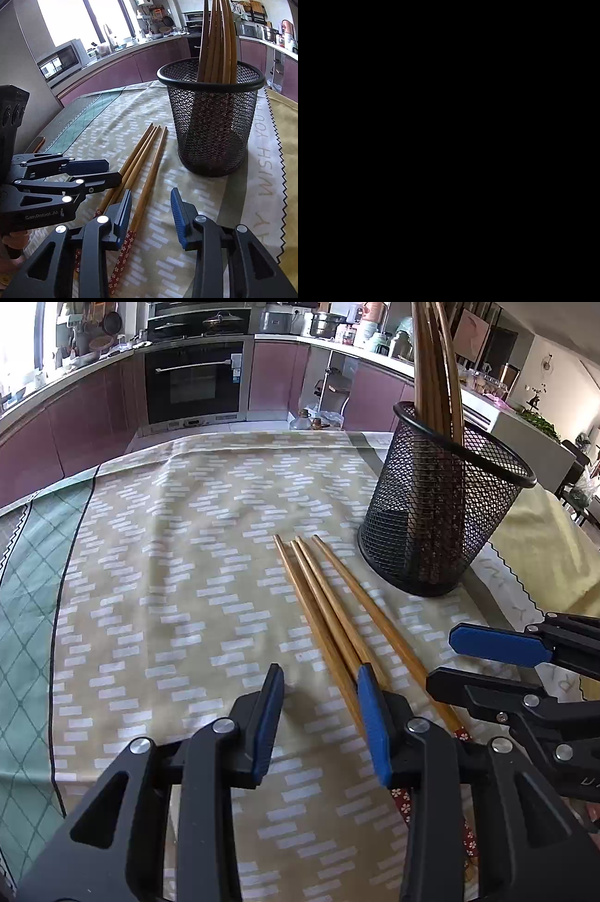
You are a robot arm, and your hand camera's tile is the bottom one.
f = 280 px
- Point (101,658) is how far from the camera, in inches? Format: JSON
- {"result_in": 4.7}
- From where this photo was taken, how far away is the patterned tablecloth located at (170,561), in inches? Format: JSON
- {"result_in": 6.3}
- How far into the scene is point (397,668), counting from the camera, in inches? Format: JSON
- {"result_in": 5.4}
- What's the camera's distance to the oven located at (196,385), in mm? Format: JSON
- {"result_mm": 1590}
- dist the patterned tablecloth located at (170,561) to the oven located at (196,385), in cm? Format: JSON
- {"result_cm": 227.6}
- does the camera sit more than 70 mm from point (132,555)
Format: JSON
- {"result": true}
